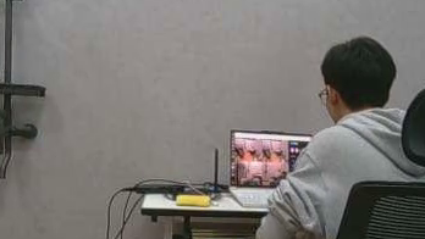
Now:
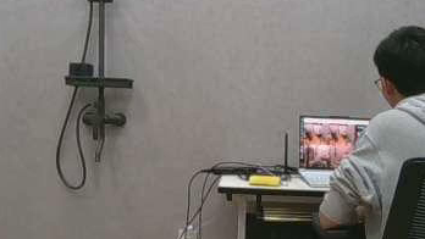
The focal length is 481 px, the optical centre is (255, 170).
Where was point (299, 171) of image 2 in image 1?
[230, 189]
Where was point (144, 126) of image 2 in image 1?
[58, 139]
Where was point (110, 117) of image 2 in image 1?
[18, 128]
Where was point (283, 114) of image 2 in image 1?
[213, 128]
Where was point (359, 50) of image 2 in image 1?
[292, 63]
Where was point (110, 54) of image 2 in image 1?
[18, 57]
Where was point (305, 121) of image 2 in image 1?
[237, 136]
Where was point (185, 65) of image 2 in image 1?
[105, 72]
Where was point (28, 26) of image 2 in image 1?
out of view
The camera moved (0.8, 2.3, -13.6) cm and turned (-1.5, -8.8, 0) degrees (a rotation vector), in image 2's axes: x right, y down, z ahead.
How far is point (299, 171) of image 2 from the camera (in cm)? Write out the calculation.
In image 1: (230, 189)
Lens distortion: small
With the camera's turn undone = (230, 189) rotated by (1.5, 8.8, 0) degrees = (304, 176)
Disparity in x = 304 − 299 = 5 px, too small to triangulate
Depth by eye ≈ 199.0 cm
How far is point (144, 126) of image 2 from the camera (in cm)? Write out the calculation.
In image 1: (58, 139)
Lens distortion: small
With the camera's turn undone = (58, 139) rotated by (1.5, 8.8, 0) degrees = (139, 128)
Disparity in x = 139 − 144 = -5 px, too small to triangulate
Depth by eye ≈ 222.1 cm
